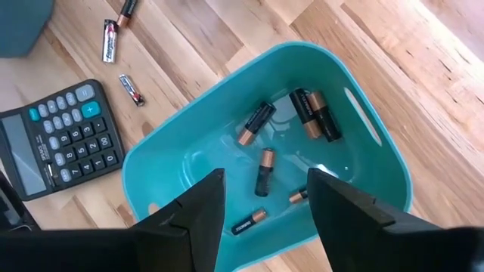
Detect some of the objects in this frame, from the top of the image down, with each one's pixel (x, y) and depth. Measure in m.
1. silver battery: [110, 28], 0.290 m
2. black and copper battery: [298, 97], 0.230 m
3. black and copper battery: [138, 99], 0.291 m
4. black and copper battery: [319, 106], 0.225 m
5. black and copper battery: [263, 113], 0.246 m
6. black calculator: [68, 137], 0.303 m
7. teal plastic bin: [200, 138], 0.269 m
8. black and copper battery: [265, 168], 0.253 m
9. black and copper battery: [301, 195], 0.249 m
10. black and copper battery: [261, 214], 0.261 m
11. black electronic device: [14, 217], 0.367 m

